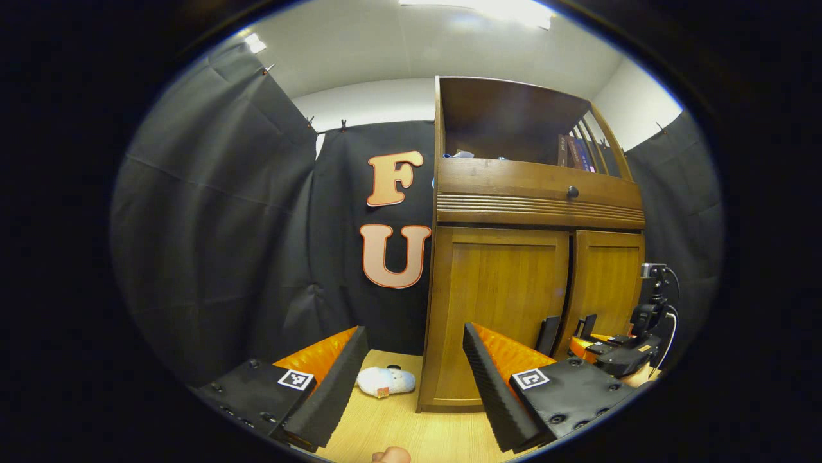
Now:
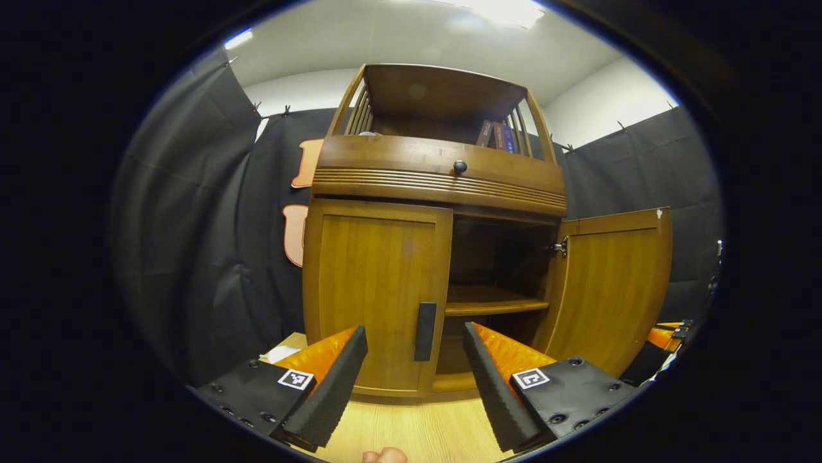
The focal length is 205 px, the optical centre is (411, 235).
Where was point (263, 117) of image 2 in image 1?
[319, 132]
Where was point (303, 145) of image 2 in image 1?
[372, 162]
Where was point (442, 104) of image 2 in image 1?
[513, 118]
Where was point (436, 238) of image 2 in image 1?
[556, 260]
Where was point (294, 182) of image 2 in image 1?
[370, 201]
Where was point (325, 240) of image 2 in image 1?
[456, 267]
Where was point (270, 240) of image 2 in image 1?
[344, 260]
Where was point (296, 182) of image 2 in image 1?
[372, 200]
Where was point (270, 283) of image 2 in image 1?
[346, 301]
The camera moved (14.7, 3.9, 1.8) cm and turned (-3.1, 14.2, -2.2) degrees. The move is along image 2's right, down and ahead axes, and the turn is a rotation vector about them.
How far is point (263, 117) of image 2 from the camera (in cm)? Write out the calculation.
Same point in image 1: (319, 132)
Lens distortion: too large to triangulate
Depth ≈ 86.3 cm
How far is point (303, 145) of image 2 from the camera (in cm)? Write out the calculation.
Same point in image 1: (372, 162)
Lens distortion: too large to triangulate
Depth ≈ 87.4 cm
